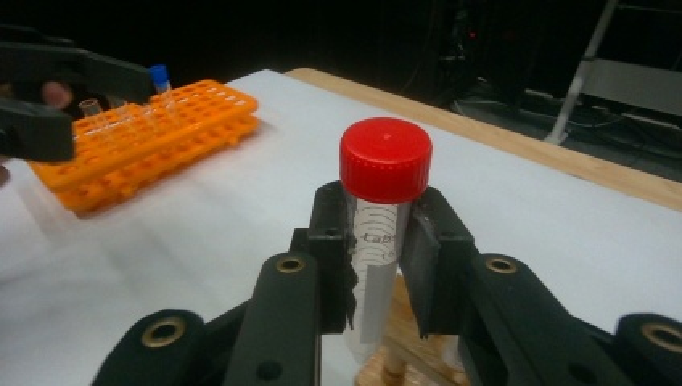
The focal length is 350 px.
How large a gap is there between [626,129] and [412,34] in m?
1.192

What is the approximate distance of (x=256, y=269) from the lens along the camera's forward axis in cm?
29.8

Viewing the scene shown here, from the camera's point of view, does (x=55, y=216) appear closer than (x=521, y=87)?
Yes

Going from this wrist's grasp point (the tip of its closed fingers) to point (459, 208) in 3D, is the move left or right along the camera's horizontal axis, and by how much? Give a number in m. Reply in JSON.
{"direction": "right", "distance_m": 0.112}

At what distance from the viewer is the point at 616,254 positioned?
0.998ft

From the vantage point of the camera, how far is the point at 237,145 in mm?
457

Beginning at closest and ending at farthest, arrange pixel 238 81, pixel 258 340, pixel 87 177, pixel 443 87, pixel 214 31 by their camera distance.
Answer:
pixel 258 340 < pixel 87 177 < pixel 238 81 < pixel 214 31 < pixel 443 87

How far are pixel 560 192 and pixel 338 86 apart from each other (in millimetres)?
420

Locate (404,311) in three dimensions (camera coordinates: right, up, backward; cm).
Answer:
(3.1, -5.7, -16.8)

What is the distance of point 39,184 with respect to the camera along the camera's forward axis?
0.395 meters

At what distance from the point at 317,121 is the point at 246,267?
0.893ft

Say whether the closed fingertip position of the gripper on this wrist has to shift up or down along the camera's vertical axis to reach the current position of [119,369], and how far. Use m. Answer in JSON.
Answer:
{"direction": "down", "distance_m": 0.018}

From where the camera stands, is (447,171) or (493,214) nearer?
(493,214)

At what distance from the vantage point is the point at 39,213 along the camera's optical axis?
35.6 centimetres

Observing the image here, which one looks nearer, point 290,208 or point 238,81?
point 290,208

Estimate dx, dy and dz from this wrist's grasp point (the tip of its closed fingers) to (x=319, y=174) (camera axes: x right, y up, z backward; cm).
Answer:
(-3.3, 2.7, -29.2)

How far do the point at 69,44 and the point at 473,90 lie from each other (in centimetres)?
219.6

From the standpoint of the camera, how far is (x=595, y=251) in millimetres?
308

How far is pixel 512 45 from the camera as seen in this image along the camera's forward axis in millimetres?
1668

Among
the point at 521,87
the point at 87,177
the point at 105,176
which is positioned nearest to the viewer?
the point at 87,177

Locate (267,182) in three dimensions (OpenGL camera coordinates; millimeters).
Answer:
(-82, 11, -395)

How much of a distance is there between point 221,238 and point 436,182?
0.235 metres

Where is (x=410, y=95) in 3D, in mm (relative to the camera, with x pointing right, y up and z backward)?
(339, 465, -1675)

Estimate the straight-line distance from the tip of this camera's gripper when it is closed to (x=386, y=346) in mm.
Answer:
82

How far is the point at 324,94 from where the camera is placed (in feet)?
1.910

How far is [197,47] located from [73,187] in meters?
1.022

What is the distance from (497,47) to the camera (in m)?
1.837
